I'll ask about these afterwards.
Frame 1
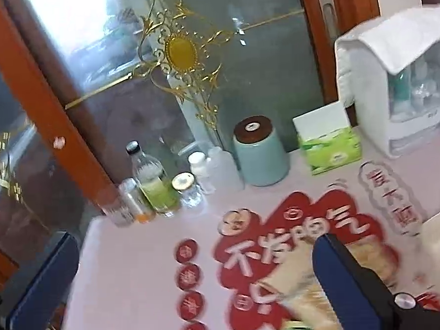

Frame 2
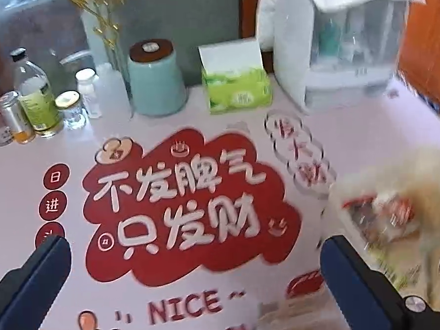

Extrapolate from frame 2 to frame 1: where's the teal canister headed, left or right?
right
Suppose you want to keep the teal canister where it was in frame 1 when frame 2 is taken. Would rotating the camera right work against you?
yes
